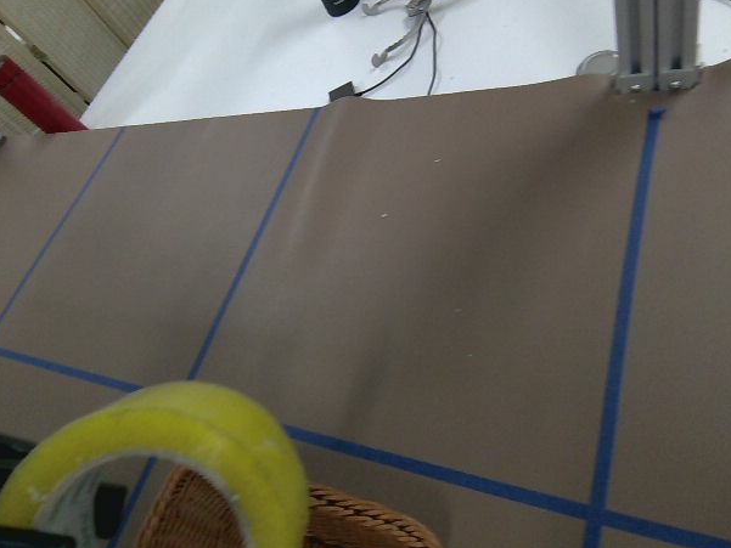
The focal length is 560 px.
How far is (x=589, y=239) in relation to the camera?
0.46 metres

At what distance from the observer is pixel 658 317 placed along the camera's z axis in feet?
1.35

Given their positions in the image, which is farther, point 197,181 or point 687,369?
point 197,181

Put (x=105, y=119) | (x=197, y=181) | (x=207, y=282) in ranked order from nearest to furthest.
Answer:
(x=207, y=282) < (x=197, y=181) < (x=105, y=119)

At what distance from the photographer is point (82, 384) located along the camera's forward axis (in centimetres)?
57.9

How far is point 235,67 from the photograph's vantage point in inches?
36.49

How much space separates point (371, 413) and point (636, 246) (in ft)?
0.82

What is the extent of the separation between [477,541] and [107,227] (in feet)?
1.77

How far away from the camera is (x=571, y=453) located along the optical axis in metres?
0.39

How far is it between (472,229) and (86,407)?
418 mm

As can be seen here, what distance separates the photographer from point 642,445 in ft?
1.25

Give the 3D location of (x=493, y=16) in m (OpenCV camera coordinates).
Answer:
(0.175, -0.353, 0.762)

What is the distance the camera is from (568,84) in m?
0.53

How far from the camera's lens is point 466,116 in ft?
1.84

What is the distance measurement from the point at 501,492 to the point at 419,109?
38.1 centimetres

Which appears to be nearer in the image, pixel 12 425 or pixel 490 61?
pixel 12 425

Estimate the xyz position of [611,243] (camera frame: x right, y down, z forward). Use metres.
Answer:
(0.197, -0.024, 0.450)

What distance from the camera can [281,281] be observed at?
54.9 cm

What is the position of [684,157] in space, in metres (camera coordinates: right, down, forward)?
(0.263, -0.096, 0.461)

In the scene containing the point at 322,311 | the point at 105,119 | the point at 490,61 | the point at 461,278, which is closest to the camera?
the point at 461,278

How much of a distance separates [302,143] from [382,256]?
188 mm

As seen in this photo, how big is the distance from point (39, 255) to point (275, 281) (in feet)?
1.15

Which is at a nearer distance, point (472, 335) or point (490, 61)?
point (472, 335)
